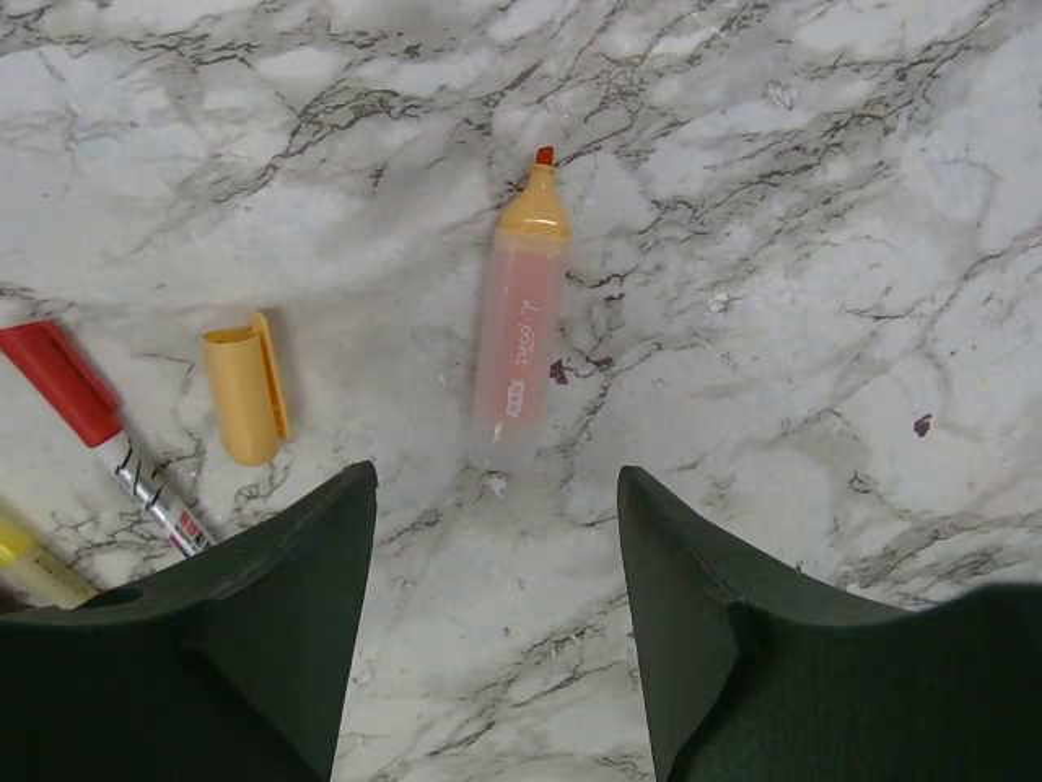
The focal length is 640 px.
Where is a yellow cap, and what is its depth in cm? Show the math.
Pixel: (240, 354)
Edge pixels: (233, 329), (261, 463)
Size in pixels = √((261 - 233)² + (463 - 329)²) = 137 px
Real size ≈ 4.2 cm
Distance = focal length × real size / size in pixels = 640 × 4.2 / 137 = 19.6 cm
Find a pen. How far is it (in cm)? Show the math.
Pixel: (26, 561)
Edge pixels: (21, 586), (49, 552)
Size in pixels = √((49 - 21)² + (586 - 552)²) = 44 px
Real size ≈ 1.4 cm
Distance = focal length × real size / size in pixels = 640 × 1.4 / 44 = 20.4 cm
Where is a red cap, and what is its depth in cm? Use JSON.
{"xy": [41, 351], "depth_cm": 18.4}
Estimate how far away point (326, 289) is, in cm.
20.0
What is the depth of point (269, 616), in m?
0.09
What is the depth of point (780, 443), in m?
0.24
